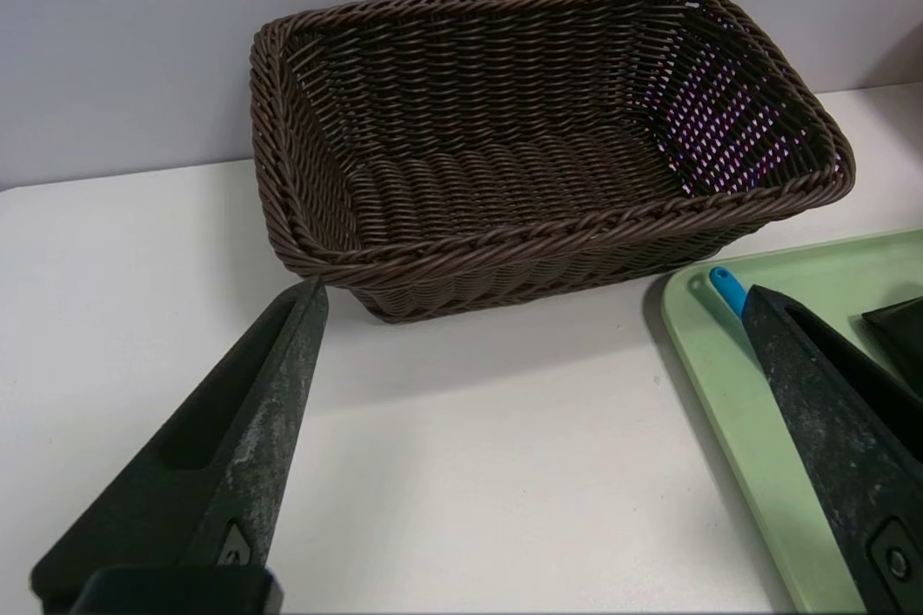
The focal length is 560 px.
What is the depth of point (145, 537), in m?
0.064
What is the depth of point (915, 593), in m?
0.073
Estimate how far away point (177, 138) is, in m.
0.388
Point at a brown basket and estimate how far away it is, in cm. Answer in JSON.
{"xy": [545, 235], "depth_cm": 25.1}
